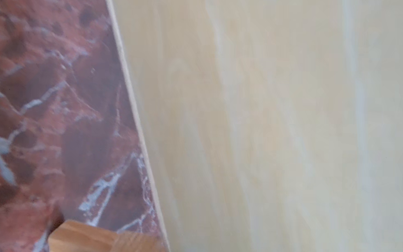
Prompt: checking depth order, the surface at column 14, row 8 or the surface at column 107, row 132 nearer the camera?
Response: the surface at column 14, row 8

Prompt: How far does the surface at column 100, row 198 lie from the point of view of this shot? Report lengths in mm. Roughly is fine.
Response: 137mm

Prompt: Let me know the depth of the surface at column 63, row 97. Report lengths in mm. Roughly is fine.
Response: 109mm

